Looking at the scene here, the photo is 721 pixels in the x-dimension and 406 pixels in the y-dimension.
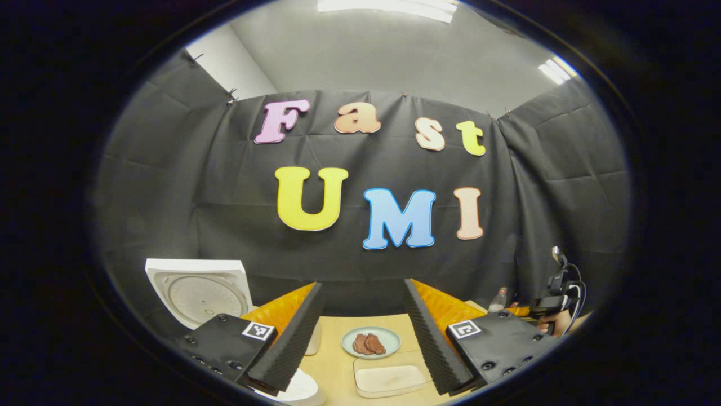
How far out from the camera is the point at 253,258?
2.467 ft

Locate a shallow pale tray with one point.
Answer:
(388, 378)

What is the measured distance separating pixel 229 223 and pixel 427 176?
41.99 inches

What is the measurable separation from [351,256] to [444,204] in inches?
21.50

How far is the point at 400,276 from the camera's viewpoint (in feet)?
2.716

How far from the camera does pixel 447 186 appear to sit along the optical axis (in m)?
0.849

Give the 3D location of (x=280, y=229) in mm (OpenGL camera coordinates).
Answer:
(-388, -134, -798)

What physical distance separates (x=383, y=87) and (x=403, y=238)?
7.629 ft

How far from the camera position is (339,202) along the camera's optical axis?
839 mm

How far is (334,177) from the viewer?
0.851 m

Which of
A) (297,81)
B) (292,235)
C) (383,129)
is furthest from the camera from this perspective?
(297,81)

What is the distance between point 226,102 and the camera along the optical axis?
0.825 metres

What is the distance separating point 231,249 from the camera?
2.401 ft

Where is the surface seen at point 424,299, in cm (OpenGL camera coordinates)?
(4.6, -7.7, -10.8)

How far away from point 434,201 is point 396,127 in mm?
504

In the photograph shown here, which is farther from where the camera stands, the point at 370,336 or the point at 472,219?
the point at 472,219

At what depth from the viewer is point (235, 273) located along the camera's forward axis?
29.7 cm
